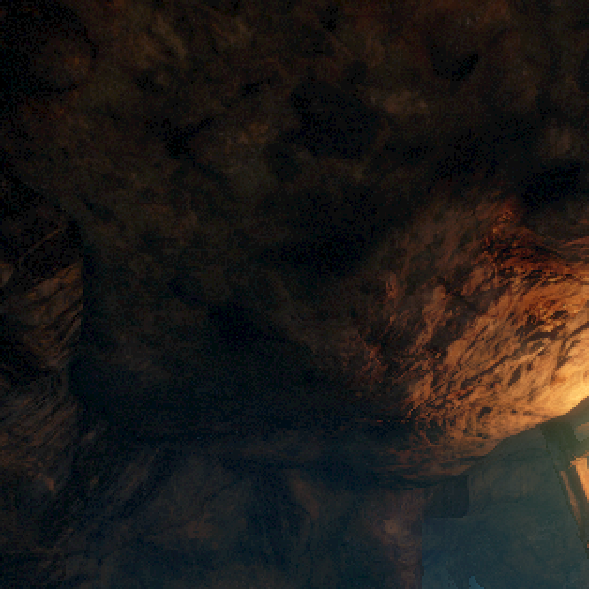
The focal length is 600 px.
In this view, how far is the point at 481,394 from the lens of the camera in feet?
22.5

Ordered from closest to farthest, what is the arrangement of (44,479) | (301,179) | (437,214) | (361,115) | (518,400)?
(361,115) → (301,179) → (437,214) → (44,479) → (518,400)

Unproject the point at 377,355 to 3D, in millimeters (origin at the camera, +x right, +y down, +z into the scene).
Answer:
(856, 638, 5985)

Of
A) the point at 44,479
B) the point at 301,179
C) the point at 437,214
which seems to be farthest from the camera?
the point at 44,479

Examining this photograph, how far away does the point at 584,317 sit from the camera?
6.52 metres

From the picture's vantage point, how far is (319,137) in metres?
4.43

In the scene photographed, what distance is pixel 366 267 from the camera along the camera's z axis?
5392 mm

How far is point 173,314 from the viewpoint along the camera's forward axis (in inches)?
227

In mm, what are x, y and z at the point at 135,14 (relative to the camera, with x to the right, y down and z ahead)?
(-803, -1432, 3627)

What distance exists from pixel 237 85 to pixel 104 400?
4082 mm

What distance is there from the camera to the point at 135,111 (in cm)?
406

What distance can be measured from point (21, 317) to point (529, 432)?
8.00 m

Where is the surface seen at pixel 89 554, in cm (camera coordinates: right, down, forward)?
(-265, 341, 772)

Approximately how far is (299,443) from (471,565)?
9660 millimetres

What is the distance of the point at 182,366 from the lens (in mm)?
6458

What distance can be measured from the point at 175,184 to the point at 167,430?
13.4 feet

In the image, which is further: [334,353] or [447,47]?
[334,353]

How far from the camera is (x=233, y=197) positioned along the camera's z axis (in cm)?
474

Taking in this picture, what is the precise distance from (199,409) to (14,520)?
2.27 metres

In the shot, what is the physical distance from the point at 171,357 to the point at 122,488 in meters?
2.56

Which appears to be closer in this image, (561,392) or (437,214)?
(437,214)

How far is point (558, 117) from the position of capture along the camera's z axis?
4466 millimetres
